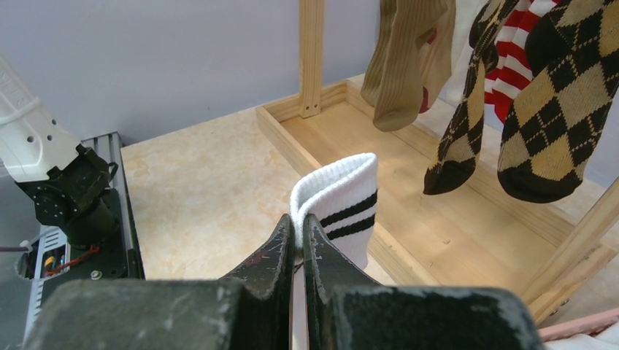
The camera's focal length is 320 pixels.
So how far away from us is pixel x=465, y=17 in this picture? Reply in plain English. The depth is 40.9 cm.
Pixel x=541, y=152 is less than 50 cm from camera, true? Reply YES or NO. YES
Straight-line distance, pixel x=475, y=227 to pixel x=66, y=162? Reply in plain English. It comes to 55.7 cm.
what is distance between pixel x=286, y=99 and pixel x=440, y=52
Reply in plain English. Estimated: 34.0 cm.
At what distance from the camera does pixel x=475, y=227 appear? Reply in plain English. Roughly 46.5 cm.
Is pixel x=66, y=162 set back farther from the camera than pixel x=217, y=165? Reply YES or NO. NO
